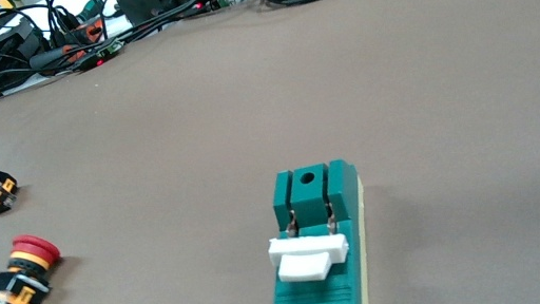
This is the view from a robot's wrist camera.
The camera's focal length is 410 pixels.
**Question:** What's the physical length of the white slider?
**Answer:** about 38 millimeters

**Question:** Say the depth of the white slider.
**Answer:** about 199 millimeters

